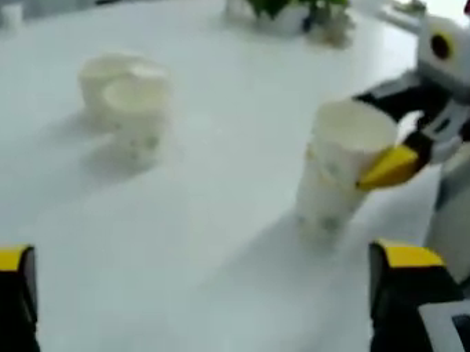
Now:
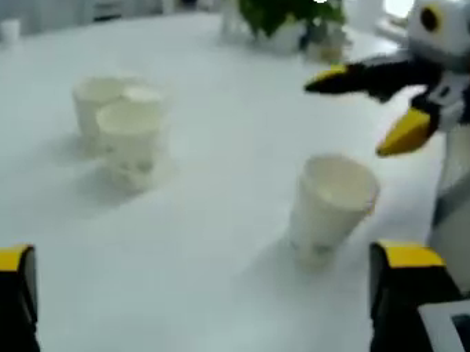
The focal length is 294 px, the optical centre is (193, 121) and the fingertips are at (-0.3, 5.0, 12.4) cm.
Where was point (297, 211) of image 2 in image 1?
[304, 184]
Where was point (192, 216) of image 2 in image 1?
[198, 192]
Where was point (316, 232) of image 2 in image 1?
[323, 205]
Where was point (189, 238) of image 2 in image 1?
[195, 214]
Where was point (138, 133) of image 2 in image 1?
[143, 111]
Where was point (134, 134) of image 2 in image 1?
[139, 112]
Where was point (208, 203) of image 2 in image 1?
[214, 180]
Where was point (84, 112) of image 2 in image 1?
[89, 91]
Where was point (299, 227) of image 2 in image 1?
[306, 200]
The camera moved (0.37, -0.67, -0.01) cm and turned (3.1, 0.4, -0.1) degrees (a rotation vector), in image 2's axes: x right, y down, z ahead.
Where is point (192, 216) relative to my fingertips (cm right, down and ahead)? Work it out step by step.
Match in image 1: (198, 192)
Lens distortion: small
Without the rotation = (198, 192) rotated by (-3.1, -0.4, 0.1) degrees = (196, 209)
Shift in y = 209 − 216 = -7 px, too small to triangulate
Estimated depth ≈ 29.9 cm
Right of the camera ≈ -0.2 cm
Down from the camera ≈ 9.9 cm
Offset = (right, down, depth) − fingertips = (-0.2, 9.9, 29.9) − (-0.3, 5.0, 12.4) = (0.1, 4.9, 17.5) cm
If I closed now, would that point be between the fingertips? no
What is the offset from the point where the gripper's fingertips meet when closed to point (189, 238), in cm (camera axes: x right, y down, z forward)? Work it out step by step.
Match in image 1: (195, 214)
Lens distortion: small
Without the rotation = (195, 214) rotated by (-3.1, -0.4, 0.1) degrees = (193, 232)
Shift in y = 232 − 238 = -6 px, too small to triangulate
Estimated depth ≈ 27.3 cm
Right of the camera ≈ -0.4 cm
Down from the camera ≈ 11.4 cm
Offset = (right, down, depth) − fingertips = (-0.4, 11.4, 27.3) − (-0.3, 5.0, 12.4) = (-0.1, 6.4, 14.9) cm
If I closed now, would that point be between the fingertips? no
